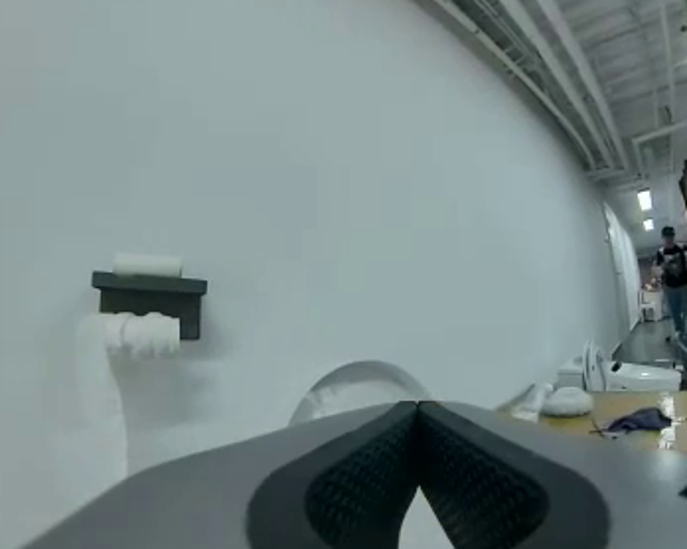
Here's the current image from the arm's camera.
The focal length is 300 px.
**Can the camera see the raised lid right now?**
Yep

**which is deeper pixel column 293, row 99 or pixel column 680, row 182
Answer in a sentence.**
Pixel column 680, row 182 is further.

